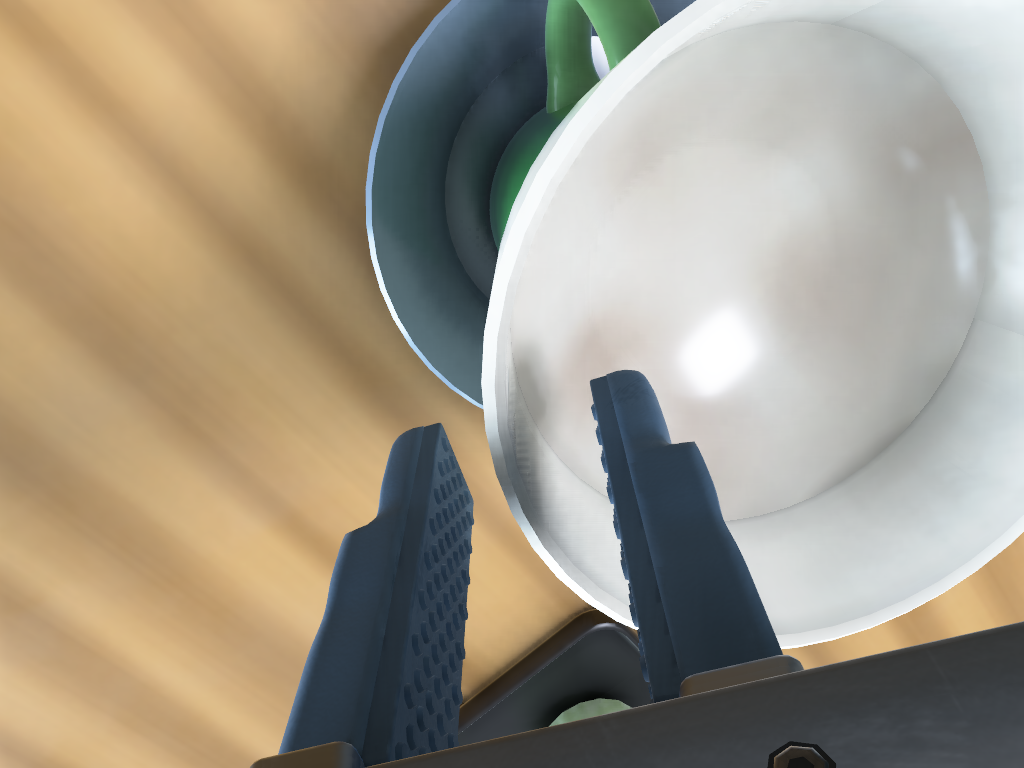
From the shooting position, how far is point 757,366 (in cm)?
20.8

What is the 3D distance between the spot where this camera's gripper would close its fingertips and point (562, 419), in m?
0.03

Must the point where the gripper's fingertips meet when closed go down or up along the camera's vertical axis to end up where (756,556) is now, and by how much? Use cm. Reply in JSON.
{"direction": "down", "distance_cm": 2.9}

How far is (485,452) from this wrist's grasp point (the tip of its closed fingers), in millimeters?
166

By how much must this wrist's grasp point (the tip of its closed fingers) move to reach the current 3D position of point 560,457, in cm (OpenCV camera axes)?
(0.8, 0.5, 2.6)

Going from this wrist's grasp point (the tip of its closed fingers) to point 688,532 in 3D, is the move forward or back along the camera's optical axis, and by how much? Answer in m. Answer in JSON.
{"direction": "back", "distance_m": 0.053}

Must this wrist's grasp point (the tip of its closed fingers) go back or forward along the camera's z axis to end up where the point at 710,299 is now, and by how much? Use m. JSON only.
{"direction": "forward", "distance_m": 0.044}

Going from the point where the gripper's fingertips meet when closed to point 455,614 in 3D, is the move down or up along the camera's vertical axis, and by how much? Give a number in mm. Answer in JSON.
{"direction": "down", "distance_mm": 25}

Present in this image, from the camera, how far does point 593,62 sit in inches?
10.44

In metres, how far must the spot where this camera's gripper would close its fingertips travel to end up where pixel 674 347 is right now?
0.06

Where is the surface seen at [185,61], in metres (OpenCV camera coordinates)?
(-0.100, -0.099, 0.243)

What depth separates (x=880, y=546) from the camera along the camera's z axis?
183mm

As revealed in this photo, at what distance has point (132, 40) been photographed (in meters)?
0.24

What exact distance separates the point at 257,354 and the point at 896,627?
0.35 metres

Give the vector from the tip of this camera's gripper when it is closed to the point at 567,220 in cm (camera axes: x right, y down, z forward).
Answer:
(0.9, -4.6, 1.6)

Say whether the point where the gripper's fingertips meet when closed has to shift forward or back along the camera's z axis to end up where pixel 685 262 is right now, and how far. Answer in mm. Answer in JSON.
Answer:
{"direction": "forward", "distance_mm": 38}

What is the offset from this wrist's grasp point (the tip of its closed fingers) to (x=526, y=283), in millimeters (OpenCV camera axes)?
(0, -32, 12)

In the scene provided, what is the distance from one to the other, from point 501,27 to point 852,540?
0.577ft

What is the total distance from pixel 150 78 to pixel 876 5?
0.20 m

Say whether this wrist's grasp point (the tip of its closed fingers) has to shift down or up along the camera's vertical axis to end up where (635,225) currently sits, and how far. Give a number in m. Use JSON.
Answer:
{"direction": "up", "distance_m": 0.049}
